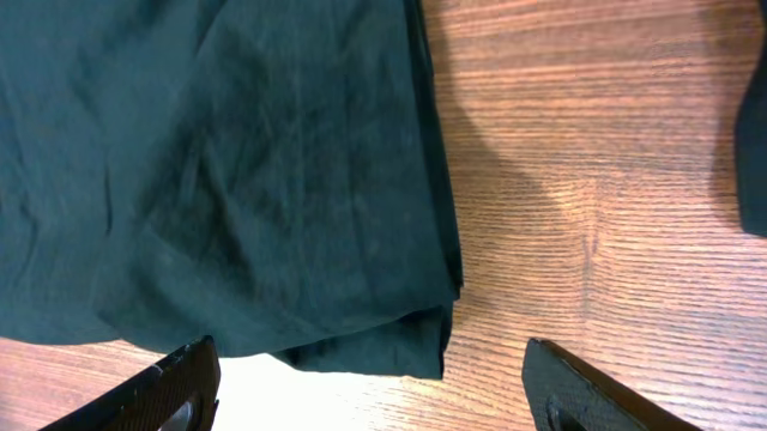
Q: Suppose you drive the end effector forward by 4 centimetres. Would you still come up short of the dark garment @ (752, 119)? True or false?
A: true
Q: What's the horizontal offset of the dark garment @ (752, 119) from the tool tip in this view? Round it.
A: For the dark garment @ (752, 119): 12 centimetres to the right.
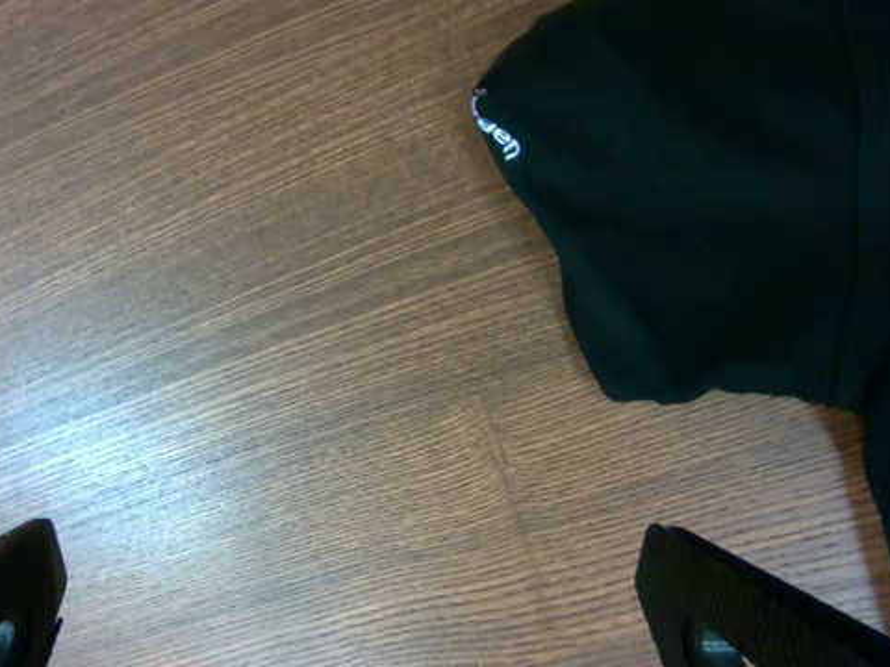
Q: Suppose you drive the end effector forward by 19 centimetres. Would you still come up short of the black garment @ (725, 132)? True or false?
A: false
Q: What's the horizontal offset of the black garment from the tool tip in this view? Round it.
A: For the black garment: 12 centimetres to the right.
